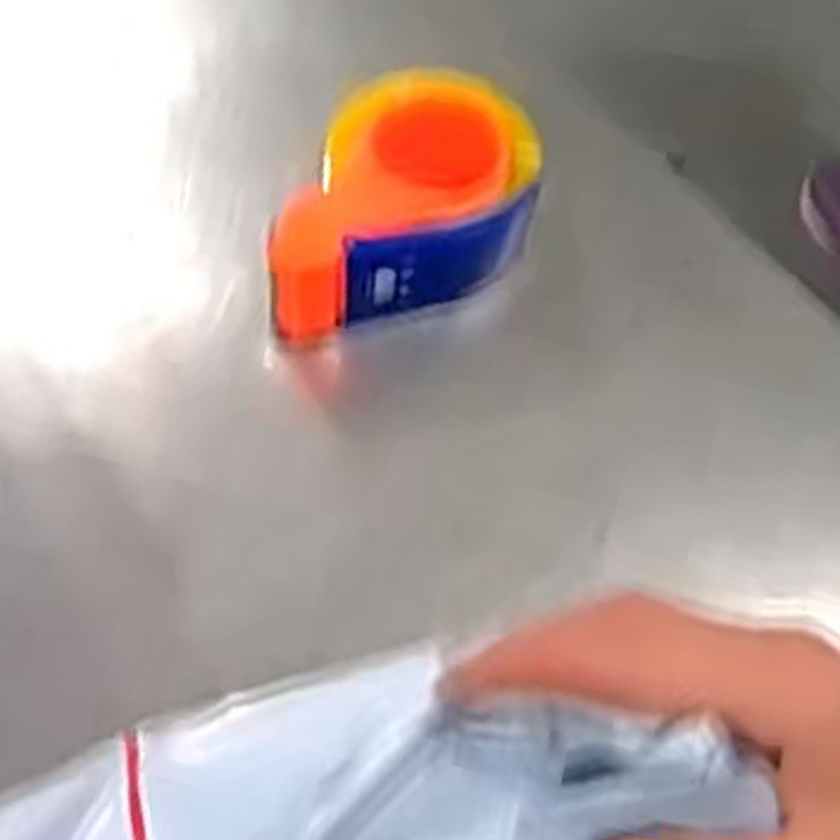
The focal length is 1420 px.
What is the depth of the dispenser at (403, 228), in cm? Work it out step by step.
Edge pixels: (408, 70), (406, 319)
Real span ≈ 13.9 cm
Span in the image = sqrt((408 - 406)^2 + (319 - 70)^2) = 249 px
Distance = focal length * real span / span in the image = 1420 * 13.9 / 249 = 79.3 cm
